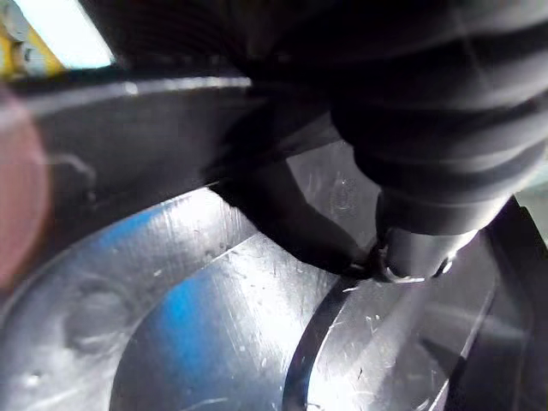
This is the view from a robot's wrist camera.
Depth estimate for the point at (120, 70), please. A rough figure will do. The distance between the lens and the point at (120, 70) is 3 inches.
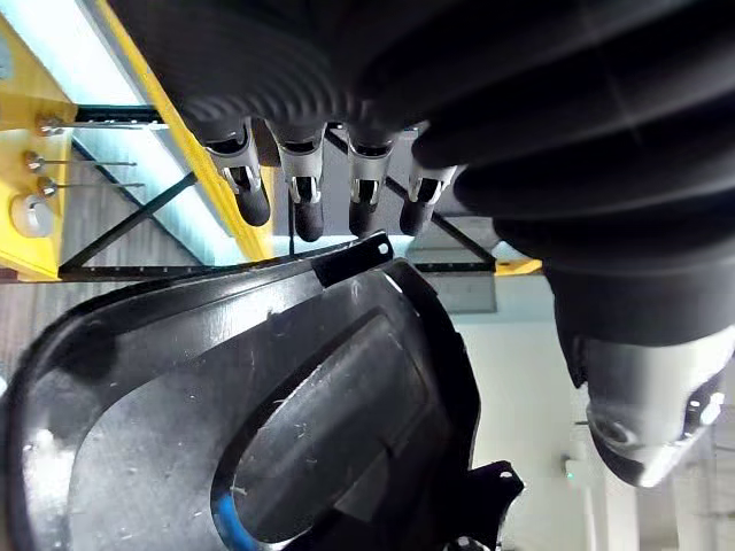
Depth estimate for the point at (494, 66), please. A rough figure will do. The distance between the lens and the point at (494, 66) is 2 inches.
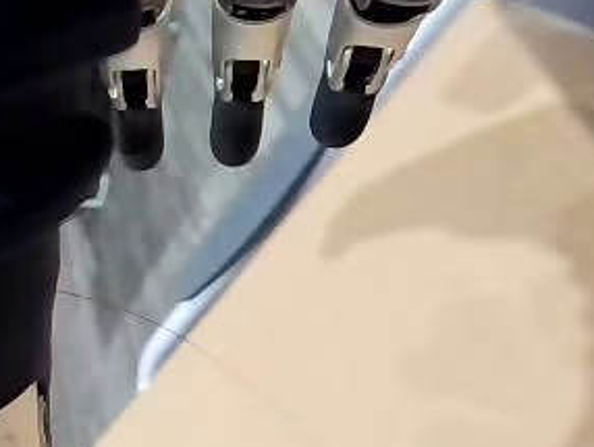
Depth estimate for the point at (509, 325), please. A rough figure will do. The distance between the lens and the point at (509, 325) is 7 inches.
